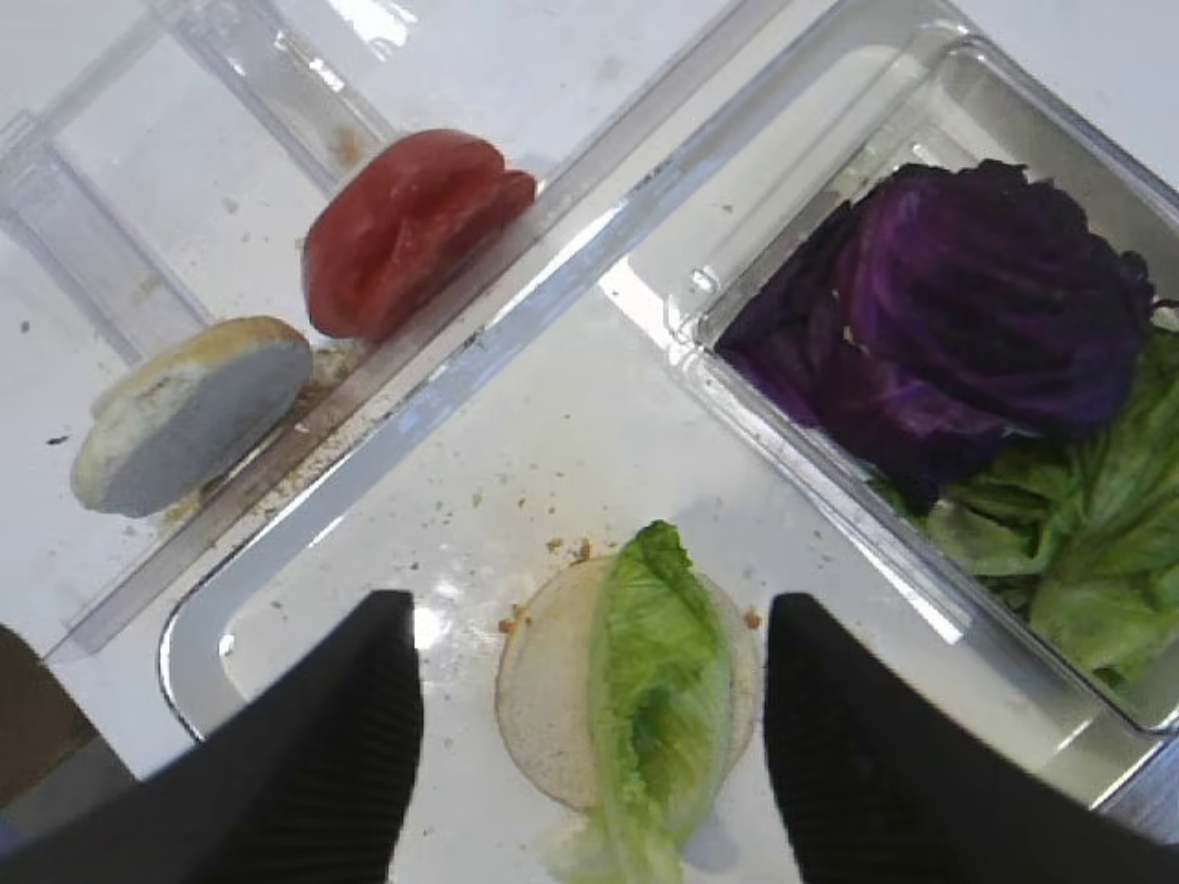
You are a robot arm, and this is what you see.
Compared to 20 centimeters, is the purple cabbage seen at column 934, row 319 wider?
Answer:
Nope
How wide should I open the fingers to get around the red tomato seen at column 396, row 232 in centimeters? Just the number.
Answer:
4.7
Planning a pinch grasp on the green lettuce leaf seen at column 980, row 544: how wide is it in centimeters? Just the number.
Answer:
2.0
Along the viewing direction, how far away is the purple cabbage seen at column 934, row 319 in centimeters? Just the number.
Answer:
28.9
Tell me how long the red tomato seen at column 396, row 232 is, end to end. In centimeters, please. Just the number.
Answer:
8.2
